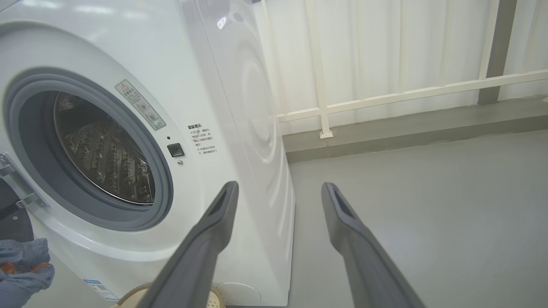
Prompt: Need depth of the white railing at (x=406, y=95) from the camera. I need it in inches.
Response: around 36.7 in

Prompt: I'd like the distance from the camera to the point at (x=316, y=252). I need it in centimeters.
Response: around 59.6 cm

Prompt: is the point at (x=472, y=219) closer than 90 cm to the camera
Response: yes

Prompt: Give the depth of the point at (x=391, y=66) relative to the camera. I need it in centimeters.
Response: around 92.1 cm

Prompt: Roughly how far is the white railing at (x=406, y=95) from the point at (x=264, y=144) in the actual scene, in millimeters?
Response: around 820 mm

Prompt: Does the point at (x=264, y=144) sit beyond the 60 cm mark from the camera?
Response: no

